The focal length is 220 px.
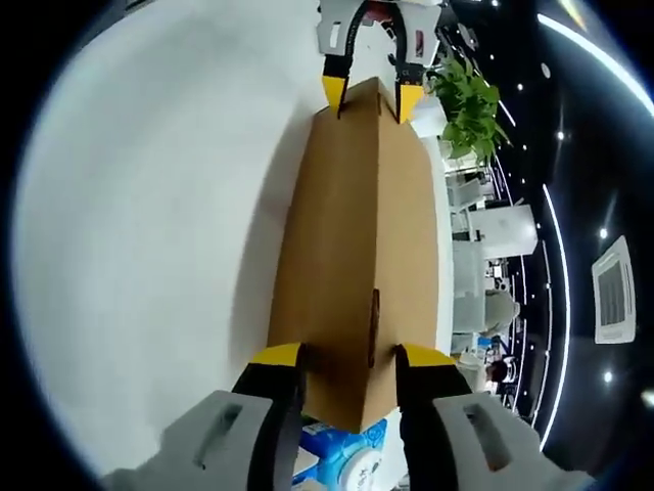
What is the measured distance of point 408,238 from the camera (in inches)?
6.05

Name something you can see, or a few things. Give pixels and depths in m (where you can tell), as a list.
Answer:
- green potted plant (468, 97): 0.433 m
- white table (133, 256)

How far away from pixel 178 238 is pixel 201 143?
0.076m

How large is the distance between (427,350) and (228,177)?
0.180m

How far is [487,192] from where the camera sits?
4.593 m

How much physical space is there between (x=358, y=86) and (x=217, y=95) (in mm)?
144

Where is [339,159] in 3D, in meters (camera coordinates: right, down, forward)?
(-0.001, -0.073, 0.165)

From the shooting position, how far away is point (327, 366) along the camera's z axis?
0.110m

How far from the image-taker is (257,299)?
0.532 ft

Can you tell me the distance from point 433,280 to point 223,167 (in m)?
0.211

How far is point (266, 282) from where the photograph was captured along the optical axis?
17.1 centimetres

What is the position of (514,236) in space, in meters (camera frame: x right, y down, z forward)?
(3.783, -0.269, 3.573)

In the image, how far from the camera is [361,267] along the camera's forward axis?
119 millimetres

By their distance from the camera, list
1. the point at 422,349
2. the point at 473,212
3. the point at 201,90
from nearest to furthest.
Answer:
the point at 422,349
the point at 201,90
the point at 473,212

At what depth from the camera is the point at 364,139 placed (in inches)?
6.02

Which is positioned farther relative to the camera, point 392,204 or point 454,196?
point 454,196

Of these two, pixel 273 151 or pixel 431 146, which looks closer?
pixel 273 151

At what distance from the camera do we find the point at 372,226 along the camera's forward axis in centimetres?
12.4
